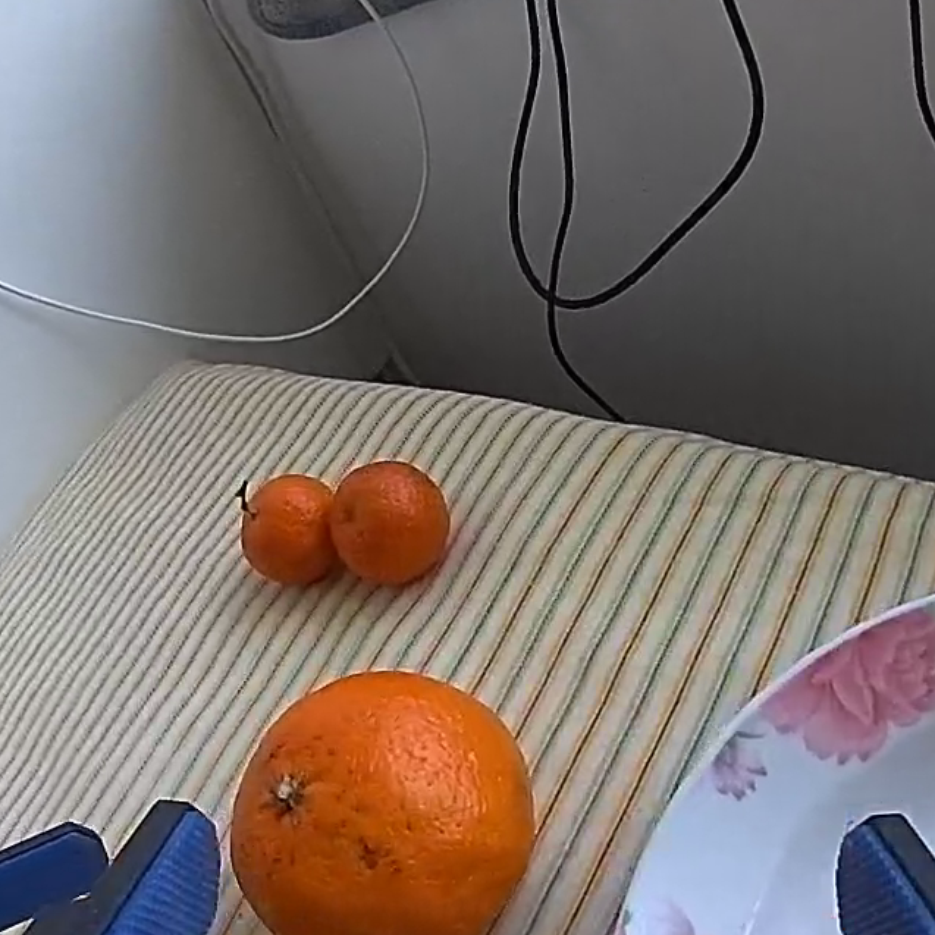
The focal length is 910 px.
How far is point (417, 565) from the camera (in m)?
0.28
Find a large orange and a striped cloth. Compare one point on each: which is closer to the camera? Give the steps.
Large orange: at (379, 827), depth ≈ 17.9 cm
Striped cloth: at (689, 574), depth ≈ 25.8 cm
Comparison: 17.9 < 25.8
Answer: large orange
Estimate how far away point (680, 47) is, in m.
0.31
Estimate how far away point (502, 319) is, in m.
0.51
